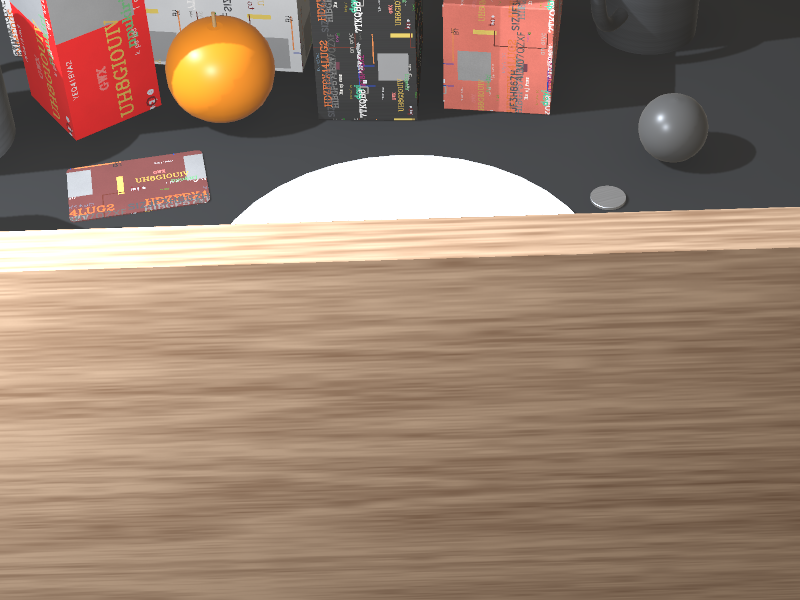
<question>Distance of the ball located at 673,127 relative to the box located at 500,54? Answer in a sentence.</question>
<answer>Taking depth into account, the box located at 500,54 and the ball located at 673,127 are 12.2 centimetres apart.</answer>
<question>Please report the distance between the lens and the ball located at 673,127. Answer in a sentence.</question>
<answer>In this image, the depth of the ball located at 673,127 is roughly 92.4 centimetres.</answer>
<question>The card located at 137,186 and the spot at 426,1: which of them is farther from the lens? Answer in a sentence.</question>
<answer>Between the card located at 137,186 and the spot at 426,1, the more distant from the lens is the spot at 426,1.</answer>
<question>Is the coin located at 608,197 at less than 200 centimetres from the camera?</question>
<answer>yep</answer>
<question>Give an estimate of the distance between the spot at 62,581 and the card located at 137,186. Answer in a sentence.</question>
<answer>The spot at 62,581 and the card located at 137,186 sit about 40.5 centimetres from each other.</answer>
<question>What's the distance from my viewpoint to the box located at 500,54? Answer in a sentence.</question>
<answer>Along the camera's viewing axis, the box located at 500,54 is 96.9 centimetres out.</answer>
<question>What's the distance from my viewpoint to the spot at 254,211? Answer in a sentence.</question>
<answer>Judging by eye, the spot at 254,211 is 90.3 centimetres from the camera.</answer>
